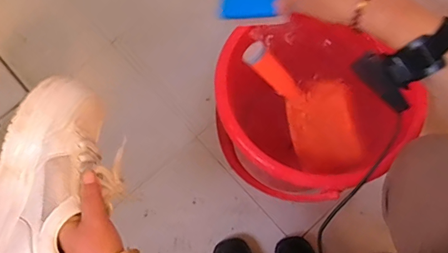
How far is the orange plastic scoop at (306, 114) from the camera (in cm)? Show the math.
Edges: (261, 42), (334, 173)
True size ~ 23.4 cm
Size in the image = sqrt((334 - 261)**2 + (173 - 42)**2) = 150 px
Focal length ~ 420 px
Depth = focal length * true size / size in the image = 420 * 23.4 / 150 = 65.5 cm
